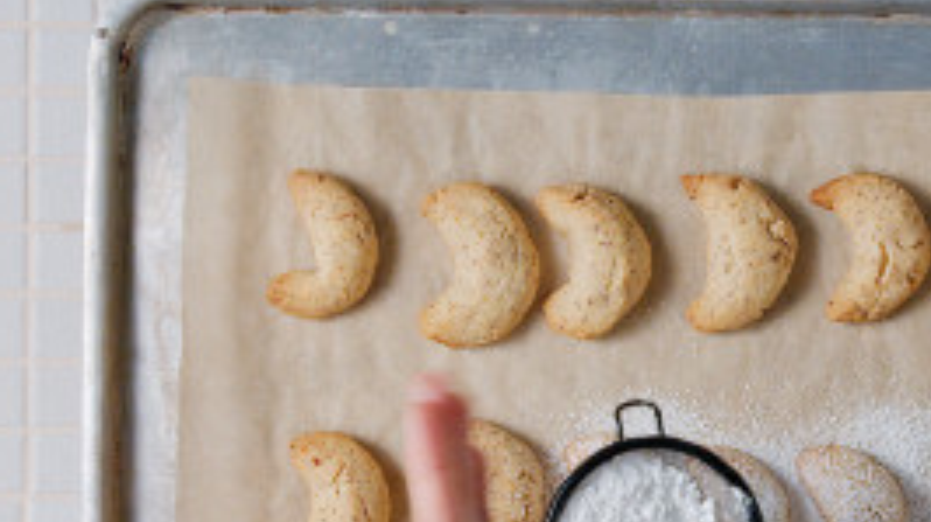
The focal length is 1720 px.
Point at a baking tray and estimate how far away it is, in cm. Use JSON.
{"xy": [631, 50], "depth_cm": 71.1}
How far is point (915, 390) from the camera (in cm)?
71.1
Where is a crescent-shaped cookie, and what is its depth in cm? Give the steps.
Pixel: (481, 268)
Edges: (477, 183), (481, 345)
Size in the image = sqrt((481 - 477)^2 + (345 - 183)^2) = 162 px
True size: about 6.5 cm
Depth = focal length * true size / size in the image = 1720 * 6.5 / 162 = 69.0 cm
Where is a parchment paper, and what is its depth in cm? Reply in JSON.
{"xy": [652, 348], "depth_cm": 71.2}
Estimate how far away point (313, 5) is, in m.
0.708
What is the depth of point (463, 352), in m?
0.709
